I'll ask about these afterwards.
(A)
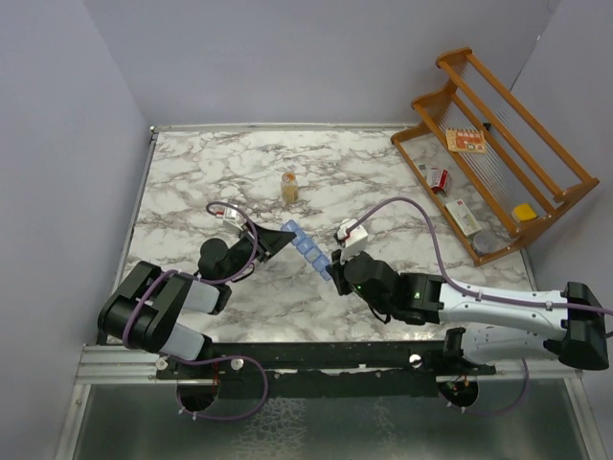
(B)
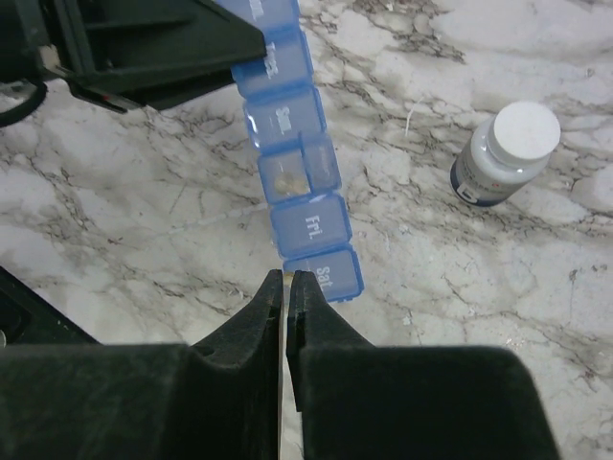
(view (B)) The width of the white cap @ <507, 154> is 4.1 centimeters.
